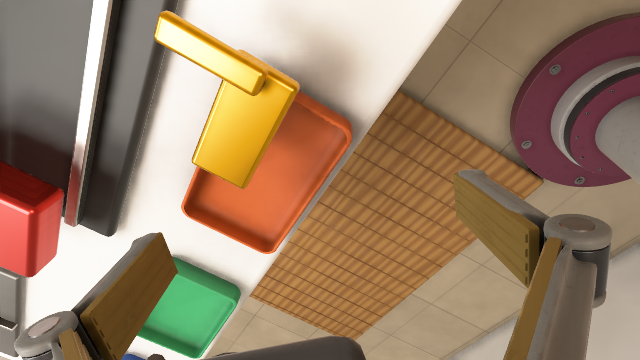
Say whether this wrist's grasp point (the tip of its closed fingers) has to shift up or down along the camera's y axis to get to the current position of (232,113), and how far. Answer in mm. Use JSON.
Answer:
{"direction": "up", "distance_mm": 54}

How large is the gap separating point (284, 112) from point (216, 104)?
0.034 m

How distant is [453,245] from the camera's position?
125.9 cm

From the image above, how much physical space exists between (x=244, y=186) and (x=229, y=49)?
0.076 meters

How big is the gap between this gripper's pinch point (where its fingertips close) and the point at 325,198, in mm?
1049

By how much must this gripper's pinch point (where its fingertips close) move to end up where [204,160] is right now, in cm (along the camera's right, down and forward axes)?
(-5.8, -3.2, 1.4)

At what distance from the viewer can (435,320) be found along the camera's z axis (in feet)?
5.070

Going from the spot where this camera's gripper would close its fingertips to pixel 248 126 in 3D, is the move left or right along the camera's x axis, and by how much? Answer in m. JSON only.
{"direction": "left", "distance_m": 0.031}

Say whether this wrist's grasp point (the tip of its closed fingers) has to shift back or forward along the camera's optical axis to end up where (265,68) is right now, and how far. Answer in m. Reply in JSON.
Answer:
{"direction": "back", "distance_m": 0.021}

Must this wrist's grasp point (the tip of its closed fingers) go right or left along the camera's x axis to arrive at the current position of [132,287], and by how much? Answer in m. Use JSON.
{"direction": "left", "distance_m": 0.072}

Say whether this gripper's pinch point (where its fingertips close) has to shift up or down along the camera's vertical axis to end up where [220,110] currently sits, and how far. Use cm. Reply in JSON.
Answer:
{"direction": "up", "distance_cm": 5.6}

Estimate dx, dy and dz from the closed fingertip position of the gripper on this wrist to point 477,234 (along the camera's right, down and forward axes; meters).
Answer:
(0.073, 0.002, -0.023)

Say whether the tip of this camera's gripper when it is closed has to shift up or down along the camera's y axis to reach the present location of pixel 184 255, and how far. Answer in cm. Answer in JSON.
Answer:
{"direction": "down", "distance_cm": 4.8}

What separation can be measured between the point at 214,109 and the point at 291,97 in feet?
0.130

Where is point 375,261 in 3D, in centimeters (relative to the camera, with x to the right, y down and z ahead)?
(22.0, 32.3, 135.6)

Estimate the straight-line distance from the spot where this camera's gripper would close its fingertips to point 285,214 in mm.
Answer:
98

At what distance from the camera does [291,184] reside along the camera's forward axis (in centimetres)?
25.1

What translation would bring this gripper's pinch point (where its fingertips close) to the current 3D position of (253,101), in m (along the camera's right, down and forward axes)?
(-0.027, -0.059, -0.008)

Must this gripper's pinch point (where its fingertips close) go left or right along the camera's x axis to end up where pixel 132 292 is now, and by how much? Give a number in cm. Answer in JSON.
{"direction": "left", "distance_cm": 7.1}

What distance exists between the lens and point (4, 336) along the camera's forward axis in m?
0.432
